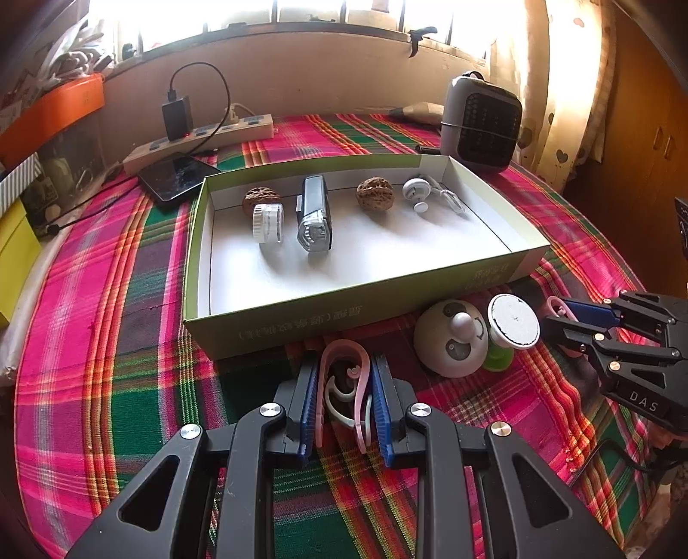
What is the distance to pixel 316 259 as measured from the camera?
0.175 m

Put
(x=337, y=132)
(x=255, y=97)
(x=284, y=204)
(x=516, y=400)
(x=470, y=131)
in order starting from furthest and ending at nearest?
(x=255, y=97), (x=337, y=132), (x=470, y=131), (x=284, y=204), (x=516, y=400)

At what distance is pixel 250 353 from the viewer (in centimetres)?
12.9

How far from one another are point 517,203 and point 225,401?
0.361 meters

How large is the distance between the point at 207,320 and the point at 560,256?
312mm

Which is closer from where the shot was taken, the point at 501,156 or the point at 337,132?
the point at 501,156

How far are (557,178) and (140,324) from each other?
112.3 cm

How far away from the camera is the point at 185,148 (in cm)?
30.2

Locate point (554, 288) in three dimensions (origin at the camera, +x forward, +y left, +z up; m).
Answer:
(0.176, -0.182, 0.003)

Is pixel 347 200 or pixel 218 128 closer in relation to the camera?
pixel 347 200

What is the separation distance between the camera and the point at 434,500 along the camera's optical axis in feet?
0.137

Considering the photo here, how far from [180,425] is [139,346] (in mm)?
60

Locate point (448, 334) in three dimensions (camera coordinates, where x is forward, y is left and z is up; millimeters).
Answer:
(126, -53, -21)

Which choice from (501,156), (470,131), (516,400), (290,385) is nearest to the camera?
(290,385)

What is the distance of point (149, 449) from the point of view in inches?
3.49

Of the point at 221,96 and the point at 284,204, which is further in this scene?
the point at 221,96

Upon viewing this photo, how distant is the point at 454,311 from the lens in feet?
0.442

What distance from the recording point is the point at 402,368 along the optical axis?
0.131 m

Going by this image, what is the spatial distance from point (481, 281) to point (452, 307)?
0.119ft

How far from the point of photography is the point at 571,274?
19.4 centimetres

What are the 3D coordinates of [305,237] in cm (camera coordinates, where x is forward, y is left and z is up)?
(16.8, 2.5, 3.6)

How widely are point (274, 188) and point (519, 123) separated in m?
0.338

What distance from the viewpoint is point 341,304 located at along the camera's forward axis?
0.122 m
